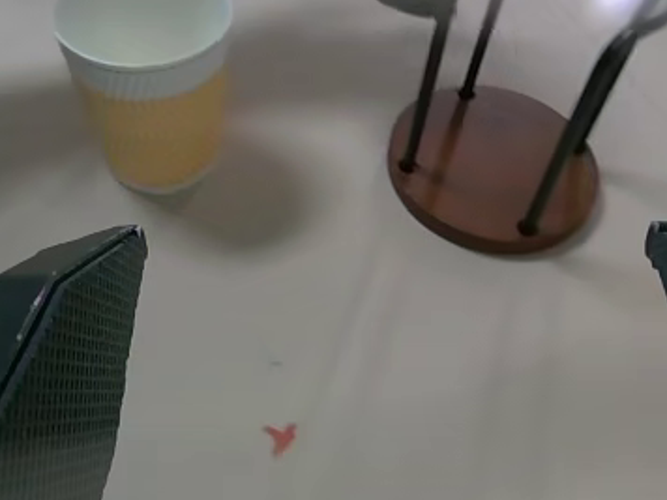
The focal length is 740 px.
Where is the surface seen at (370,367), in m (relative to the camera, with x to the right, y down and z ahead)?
(0.015, 0.047, 0.304)

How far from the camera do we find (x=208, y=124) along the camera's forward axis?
1.076 ft

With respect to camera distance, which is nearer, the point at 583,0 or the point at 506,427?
the point at 506,427

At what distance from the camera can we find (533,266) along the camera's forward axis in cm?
34.1

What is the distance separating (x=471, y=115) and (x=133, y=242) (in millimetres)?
310

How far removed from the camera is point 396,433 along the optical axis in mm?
290

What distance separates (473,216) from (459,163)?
0.033 metres

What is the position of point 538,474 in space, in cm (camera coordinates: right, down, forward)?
(7.7, 8.4, 28.7)

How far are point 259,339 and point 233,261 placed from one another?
0.040 m

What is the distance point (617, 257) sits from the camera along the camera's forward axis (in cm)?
34.8

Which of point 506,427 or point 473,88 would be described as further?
point 473,88

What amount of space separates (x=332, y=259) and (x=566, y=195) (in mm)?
120

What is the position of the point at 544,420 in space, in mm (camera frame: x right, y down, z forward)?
(83, 67, 299)

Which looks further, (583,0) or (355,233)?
(583,0)

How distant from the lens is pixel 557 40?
434mm

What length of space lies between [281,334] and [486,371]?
8.5 cm

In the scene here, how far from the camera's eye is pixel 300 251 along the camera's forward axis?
1.094ft

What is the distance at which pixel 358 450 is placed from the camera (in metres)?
0.285

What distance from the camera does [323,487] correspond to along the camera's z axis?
276 millimetres

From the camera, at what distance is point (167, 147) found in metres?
0.323

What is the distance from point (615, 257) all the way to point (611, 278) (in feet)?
0.042
